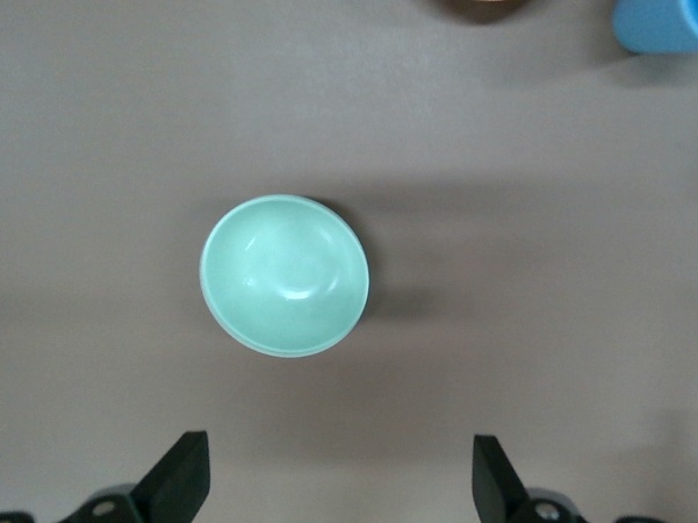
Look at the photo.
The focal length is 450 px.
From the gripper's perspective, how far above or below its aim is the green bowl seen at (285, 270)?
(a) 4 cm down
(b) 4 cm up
b
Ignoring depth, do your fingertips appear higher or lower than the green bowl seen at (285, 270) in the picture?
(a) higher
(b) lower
b
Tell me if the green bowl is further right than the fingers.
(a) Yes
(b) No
b
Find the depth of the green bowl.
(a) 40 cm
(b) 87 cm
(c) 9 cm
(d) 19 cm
a
